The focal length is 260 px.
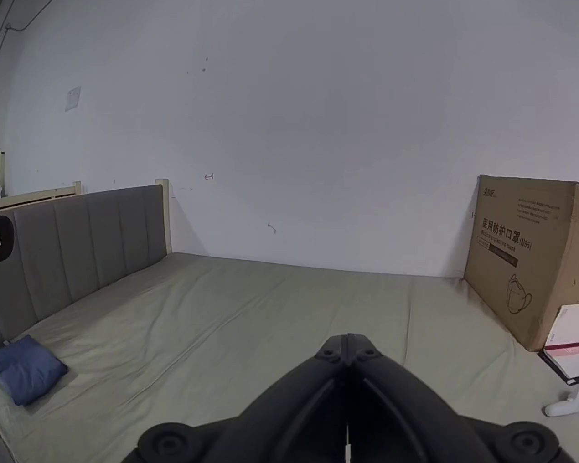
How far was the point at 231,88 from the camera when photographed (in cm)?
110.4

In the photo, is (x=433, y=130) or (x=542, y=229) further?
(x=433, y=130)

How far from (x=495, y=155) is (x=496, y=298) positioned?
645 mm

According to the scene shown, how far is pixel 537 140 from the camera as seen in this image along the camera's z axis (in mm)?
770

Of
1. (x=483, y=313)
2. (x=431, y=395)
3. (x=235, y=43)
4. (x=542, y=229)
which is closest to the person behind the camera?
(x=431, y=395)

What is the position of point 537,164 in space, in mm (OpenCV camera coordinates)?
(1140, -328, 795)

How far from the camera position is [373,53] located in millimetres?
916

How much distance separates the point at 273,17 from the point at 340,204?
980 millimetres

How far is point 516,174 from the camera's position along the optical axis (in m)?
0.843

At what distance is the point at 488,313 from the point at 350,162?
0.813 meters

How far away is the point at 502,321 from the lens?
63.0 centimetres

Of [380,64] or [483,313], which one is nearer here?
[483,313]

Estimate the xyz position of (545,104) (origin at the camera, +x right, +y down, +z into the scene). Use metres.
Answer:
(1.186, -0.643, 0.711)

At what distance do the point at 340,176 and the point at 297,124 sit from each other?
29.6 cm

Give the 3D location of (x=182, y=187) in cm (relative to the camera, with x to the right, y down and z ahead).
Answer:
(-55.6, -21.8, 127.0)

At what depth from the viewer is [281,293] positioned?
35.53 inches

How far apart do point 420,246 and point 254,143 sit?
2.895ft

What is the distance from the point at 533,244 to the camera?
1.707 ft

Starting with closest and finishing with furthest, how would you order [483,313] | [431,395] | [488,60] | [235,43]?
[431,395]
[483,313]
[488,60]
[235,43]

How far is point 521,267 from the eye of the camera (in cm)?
57.2

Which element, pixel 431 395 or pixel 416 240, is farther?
pixel 416 240

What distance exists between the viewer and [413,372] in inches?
18.99

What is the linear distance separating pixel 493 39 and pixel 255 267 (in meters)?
1.580
